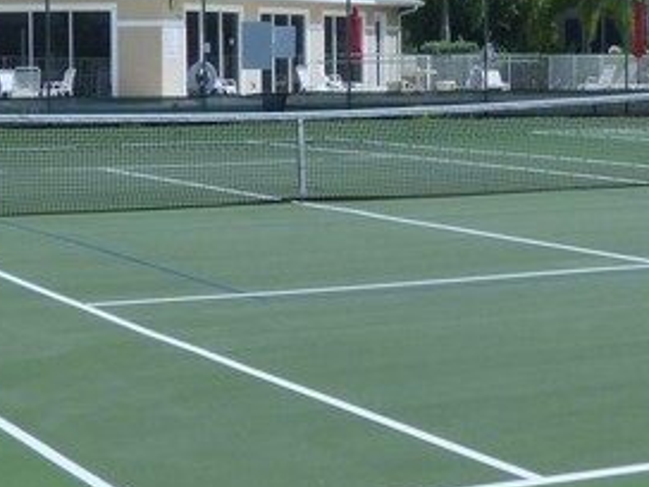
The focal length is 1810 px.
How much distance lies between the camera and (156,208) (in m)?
18.0

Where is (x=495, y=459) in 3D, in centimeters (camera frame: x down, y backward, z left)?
(88, -738, -70)

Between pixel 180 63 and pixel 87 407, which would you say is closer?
pixel 87 407

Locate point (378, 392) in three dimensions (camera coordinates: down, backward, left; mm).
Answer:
(717, -8741, -260)

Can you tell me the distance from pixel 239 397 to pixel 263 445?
103 cm

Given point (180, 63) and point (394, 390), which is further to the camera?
point (180, 63)

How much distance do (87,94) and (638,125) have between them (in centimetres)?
1191

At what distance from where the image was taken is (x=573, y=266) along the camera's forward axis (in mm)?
13297

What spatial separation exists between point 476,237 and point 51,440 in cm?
780

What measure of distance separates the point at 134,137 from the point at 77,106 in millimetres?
3147

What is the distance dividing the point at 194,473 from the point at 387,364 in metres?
2.46

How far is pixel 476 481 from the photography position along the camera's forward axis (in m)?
7.04

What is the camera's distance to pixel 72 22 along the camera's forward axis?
39.5 meters

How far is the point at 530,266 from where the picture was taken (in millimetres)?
13306

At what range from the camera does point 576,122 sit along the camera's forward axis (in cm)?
3405

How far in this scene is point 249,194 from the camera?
64.2 feet

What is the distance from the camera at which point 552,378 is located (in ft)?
29.7

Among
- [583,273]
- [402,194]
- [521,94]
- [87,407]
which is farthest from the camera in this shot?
[521,94]

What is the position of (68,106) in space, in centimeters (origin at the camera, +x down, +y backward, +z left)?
(-252, -3340, 469)

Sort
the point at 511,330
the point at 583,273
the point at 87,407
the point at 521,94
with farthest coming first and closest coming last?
the point at 521,94 > the point at 583,273 > the point at 511,330 > the point at 87,407

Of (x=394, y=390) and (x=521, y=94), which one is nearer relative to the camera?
(x=394, y=390)

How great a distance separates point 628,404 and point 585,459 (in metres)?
1.10

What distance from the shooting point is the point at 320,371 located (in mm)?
9333
